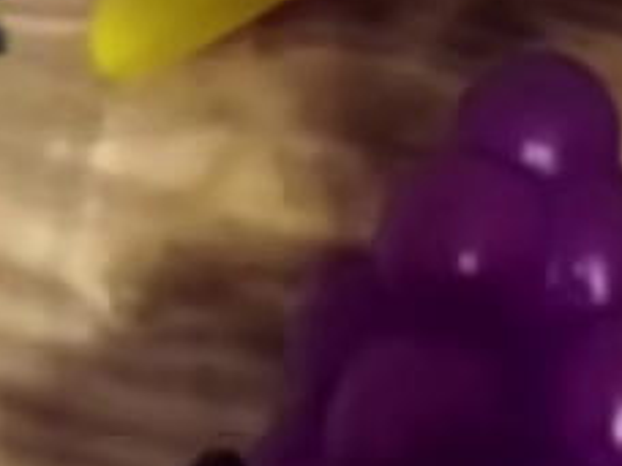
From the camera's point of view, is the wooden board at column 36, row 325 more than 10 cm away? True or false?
true
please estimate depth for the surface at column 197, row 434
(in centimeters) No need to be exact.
18 cm
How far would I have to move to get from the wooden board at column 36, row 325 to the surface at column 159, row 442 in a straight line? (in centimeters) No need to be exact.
3 cm
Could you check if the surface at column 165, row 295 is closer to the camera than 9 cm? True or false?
false
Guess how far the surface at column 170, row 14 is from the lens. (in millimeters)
160 mm
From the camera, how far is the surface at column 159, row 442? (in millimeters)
186 mm
